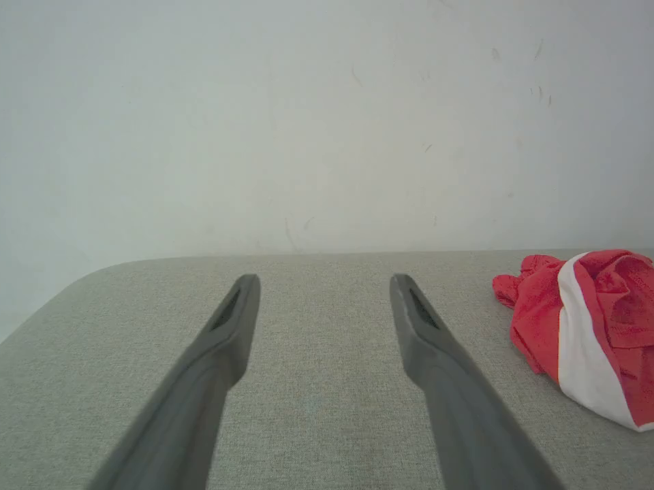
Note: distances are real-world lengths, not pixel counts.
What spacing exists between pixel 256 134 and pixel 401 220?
0.932 feet

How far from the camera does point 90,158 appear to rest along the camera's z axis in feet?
1.839

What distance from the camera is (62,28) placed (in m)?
0.476

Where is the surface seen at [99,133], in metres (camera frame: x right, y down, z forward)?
(-0.362, -0.179, 0.541)

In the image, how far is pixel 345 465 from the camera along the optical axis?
0.653ft

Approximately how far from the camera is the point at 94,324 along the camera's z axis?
350 mm

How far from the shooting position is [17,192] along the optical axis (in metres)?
0.589

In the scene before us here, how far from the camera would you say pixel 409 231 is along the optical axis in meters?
0.608

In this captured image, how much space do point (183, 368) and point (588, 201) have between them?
28.02 inches

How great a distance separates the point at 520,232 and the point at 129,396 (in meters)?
0.635

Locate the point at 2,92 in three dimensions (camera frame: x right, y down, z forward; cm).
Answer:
(-50.2, -23.7, 51.3)

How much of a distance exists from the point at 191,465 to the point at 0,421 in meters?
0.311

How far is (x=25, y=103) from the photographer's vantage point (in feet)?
1.710

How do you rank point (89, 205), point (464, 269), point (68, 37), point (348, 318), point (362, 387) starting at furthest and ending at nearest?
1. point (89, 205)
2. point (68, 37)
3. point (464, 269)
4. point (348, 318)
5. point (362, 387)

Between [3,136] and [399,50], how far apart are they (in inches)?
25.35

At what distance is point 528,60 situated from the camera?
1.562 feet

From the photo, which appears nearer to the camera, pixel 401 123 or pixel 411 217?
pixel 401 123

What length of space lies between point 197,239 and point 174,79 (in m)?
0.266

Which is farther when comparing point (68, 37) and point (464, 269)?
point (68, 37)

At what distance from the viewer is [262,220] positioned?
606 millimetres

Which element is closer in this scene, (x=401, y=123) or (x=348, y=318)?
(x=348, y=318)

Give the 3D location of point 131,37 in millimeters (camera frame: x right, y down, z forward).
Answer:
(-276, -295, 480)

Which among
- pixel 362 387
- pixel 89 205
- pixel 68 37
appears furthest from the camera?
pixel 89 205
